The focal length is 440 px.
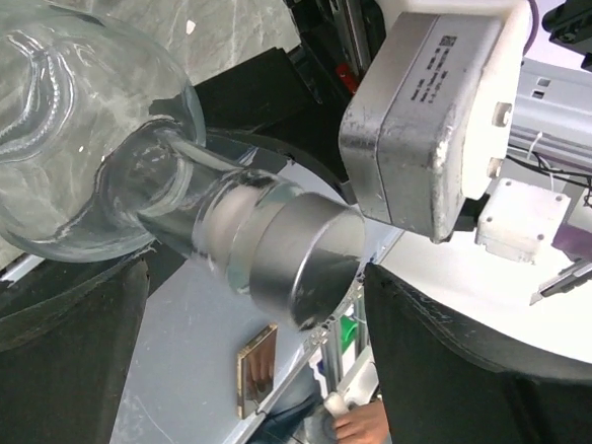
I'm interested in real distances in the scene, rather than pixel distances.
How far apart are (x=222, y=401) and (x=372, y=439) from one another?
29.3cm

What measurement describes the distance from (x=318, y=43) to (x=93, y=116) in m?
0.09

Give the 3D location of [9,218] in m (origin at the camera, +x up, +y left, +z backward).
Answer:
(0.001, 0.094, -0.137)

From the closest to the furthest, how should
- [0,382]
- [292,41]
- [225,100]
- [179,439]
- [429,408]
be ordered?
[0,382]
[429,408]
[225,100]
[292,41]
[179,439]

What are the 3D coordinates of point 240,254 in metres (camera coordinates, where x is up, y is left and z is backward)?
(-0.008, 0.013, -0.101)

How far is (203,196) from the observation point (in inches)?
4.48

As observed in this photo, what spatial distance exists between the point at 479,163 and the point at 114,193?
0.10 m

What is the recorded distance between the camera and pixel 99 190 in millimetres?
133

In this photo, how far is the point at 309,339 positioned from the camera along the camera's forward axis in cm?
77.3

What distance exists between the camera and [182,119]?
146 millimetres

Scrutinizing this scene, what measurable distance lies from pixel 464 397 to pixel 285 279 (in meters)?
0.04

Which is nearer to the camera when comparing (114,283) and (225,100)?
(114,283)

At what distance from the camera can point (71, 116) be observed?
125 millimetres

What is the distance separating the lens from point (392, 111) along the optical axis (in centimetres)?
9.3

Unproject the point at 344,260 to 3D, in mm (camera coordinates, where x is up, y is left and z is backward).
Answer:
(-9, -11, -106)

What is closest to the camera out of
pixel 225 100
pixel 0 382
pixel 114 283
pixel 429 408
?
pixel 0 382

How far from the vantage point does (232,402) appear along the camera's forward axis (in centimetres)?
63.9

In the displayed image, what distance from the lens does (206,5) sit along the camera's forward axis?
332 millimetres

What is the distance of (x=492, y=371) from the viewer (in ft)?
0.21

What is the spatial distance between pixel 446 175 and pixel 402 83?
0.072 ft

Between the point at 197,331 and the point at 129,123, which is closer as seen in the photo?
the point at 129,123

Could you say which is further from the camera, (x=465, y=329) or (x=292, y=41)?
(x=292, y=41)

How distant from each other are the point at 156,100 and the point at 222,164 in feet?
0.12
